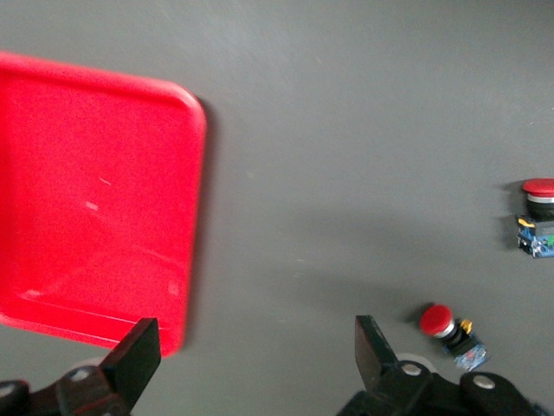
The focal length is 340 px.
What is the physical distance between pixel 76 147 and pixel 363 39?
34.5 centimetres

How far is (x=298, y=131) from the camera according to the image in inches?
14.41

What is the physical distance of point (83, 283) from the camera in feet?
1.442

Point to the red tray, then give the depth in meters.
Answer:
[87,198], 0.409 meters

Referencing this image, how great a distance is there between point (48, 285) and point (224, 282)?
24.3cm

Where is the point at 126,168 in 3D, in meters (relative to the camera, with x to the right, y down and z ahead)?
(-0.180, -0.051, 0.393)

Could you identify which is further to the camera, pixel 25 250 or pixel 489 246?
pixel 25 250

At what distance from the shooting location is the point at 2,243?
0.427 metres

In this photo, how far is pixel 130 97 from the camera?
1.213ft

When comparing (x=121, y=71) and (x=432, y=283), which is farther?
(x=432, y=283)

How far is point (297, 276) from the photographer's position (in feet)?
1.339

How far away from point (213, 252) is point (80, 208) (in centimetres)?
17.4

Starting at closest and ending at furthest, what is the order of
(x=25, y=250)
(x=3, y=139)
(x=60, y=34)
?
1. (x=60, y=34)
2. (x=3, y=139)
3. (x=25, y=250)

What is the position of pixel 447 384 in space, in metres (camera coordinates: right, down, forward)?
(0.053, 0.054, 0.105)

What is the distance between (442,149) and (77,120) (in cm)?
41.1

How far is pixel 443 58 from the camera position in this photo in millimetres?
334

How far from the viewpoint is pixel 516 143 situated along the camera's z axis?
347 millimetres

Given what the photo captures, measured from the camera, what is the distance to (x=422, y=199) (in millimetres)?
371
